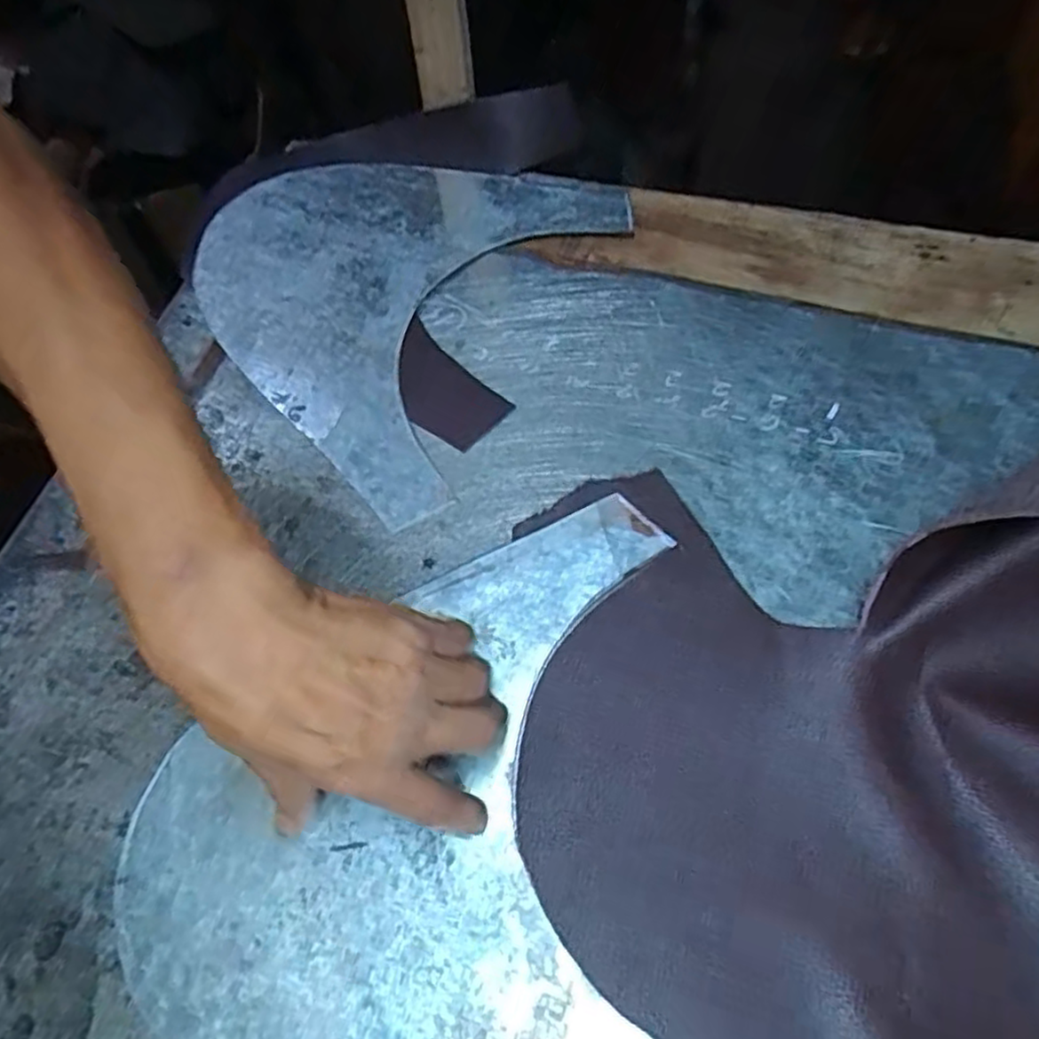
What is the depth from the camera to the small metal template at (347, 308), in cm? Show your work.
Edges: (615, 187), (389, 529)
Real size parallel to the image plane ~ 29.0 cm
Apparent size = sqrt((615 - 389)**2 + (529 - 187)**2) = 410 px
Focal length ~ 710 px
Distance = focal length * real size / apparent size = 710 * 29.0 / 410 = 50.2 cm
